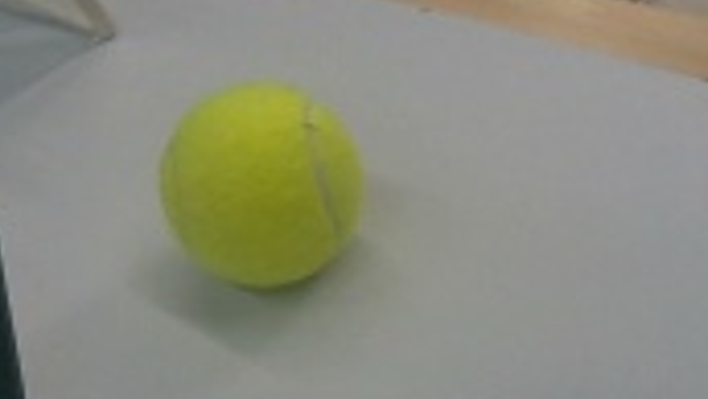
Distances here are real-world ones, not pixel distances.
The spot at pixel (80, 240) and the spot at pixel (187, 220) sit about 81 mm from each other.
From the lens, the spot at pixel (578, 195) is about 338 mm away.
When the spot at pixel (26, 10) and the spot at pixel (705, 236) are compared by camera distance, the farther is the spot at pixel (26, 10).
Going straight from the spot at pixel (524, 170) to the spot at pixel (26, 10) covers 301 mm.
